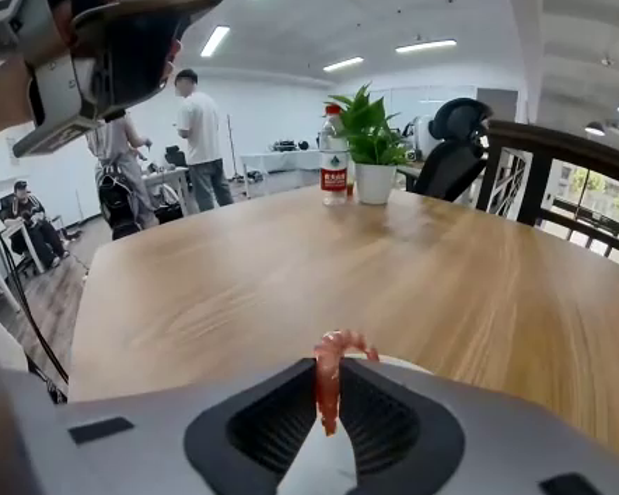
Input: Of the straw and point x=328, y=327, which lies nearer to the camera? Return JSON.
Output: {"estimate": null}
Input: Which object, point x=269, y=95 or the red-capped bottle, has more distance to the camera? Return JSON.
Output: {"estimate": "point x=269, y=95"}
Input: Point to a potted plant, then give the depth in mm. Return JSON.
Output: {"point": [366, 151], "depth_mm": 459}
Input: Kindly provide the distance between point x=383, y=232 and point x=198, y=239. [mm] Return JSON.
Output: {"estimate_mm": 349}
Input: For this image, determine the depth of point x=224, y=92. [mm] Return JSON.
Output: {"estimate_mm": 4698}
